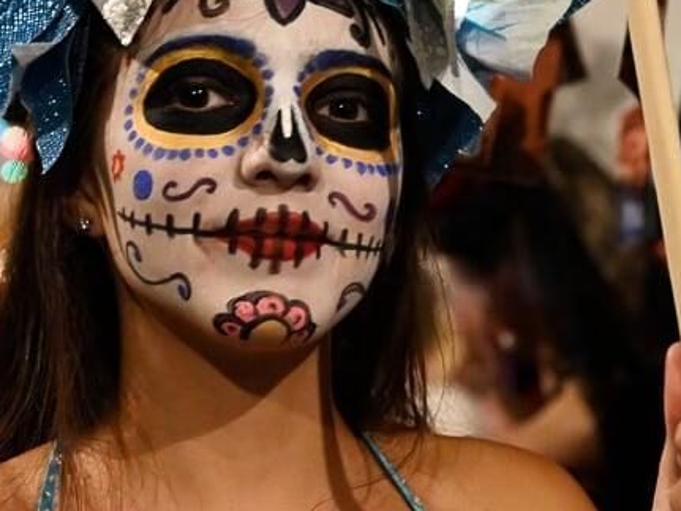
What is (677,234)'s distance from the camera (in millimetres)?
1171

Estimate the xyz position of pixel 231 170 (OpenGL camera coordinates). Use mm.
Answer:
(-73, 57, -1392)

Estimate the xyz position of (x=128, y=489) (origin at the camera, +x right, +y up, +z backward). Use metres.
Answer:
(-0.15, -0.17, -1.49)

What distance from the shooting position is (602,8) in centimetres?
189

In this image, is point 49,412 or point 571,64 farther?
point 571,64

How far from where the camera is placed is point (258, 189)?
54.7 inches

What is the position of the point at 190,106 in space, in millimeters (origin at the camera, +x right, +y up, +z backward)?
(-103, 102, -1416)

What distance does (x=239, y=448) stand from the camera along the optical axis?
149 cm

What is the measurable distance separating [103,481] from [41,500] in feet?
0.16

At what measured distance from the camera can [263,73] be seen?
1410 millimetres

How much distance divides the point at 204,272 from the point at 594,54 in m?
0.68

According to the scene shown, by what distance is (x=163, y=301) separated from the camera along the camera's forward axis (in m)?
1.43

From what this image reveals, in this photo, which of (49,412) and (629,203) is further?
(629,203)

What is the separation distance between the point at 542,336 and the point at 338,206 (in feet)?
3.37

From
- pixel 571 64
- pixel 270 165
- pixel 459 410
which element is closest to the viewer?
pixel 270 165

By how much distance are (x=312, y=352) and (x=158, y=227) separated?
17 cm

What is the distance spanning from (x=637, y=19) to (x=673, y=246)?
131 millimetres

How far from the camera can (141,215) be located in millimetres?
1409

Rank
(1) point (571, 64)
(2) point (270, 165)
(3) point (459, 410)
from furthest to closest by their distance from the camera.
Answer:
(3) point (459, 410) → (1) point (571, 64) → (2) point (270, 165)

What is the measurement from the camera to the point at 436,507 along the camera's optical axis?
151 cm

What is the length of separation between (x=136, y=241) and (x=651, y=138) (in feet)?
1.32

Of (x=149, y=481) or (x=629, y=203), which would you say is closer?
(x=149, y=481)

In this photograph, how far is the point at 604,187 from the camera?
84.3 inches
